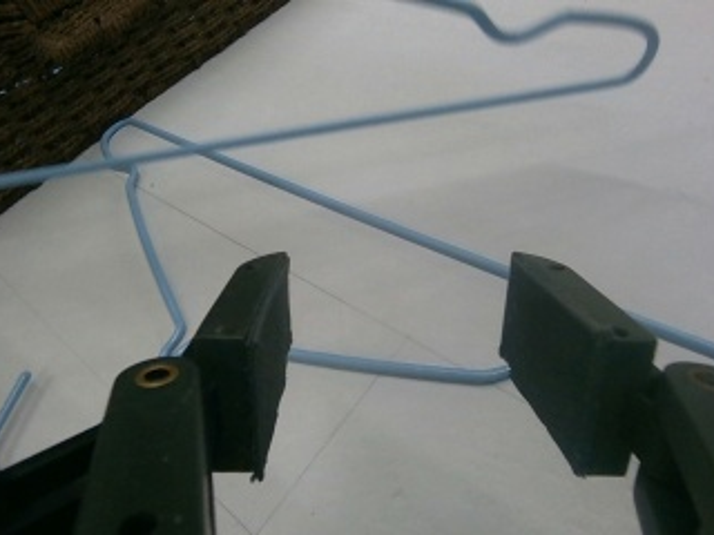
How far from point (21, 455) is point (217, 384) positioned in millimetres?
189

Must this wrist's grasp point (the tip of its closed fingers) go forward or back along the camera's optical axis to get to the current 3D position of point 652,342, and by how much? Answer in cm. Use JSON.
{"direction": "back", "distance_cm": 4.2}

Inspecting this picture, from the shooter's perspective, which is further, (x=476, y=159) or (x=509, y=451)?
(x=476, y=159)

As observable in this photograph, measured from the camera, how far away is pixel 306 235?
0.818ft

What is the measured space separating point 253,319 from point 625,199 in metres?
0.20

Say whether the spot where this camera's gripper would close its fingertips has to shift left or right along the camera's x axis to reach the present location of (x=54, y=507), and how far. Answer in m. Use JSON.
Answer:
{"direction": "left", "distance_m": 0.046}

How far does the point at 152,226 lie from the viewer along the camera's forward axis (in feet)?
0.92

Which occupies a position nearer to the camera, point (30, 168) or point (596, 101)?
point (596, 101)

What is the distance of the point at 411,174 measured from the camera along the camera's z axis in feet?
0.85

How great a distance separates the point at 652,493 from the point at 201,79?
1.278 ft

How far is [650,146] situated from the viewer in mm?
237

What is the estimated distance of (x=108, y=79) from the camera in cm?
33.9

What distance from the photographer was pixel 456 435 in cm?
17.2

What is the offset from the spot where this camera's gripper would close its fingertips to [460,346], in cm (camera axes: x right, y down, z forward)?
(3.3, 2.5, 8.1)

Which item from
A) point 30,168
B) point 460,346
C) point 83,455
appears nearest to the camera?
point 83,455

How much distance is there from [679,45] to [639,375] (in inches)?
11.45

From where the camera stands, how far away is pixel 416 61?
1.074 ft

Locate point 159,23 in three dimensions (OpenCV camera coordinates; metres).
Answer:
(-0.144, -0.178, 0.350)

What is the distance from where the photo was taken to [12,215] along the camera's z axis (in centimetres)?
31.6

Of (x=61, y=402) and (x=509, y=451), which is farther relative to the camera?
(x=61, y=402)

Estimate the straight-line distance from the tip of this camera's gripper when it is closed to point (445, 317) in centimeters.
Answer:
9.6

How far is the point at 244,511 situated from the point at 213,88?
11.84 inches

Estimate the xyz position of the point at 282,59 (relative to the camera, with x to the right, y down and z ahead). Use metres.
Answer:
(-0.057, -0.159, 0.367)

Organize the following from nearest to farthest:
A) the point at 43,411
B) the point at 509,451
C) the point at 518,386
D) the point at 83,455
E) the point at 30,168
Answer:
the point at 83,455 → the point at 518,386 → the point at 509,451 → the point at 43,411 → the point at 30,168

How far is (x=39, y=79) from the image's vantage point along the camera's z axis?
306 mm

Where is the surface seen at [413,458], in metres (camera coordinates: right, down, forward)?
(0.020, 0.067, 0.171)

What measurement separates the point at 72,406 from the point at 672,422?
0.23 meters
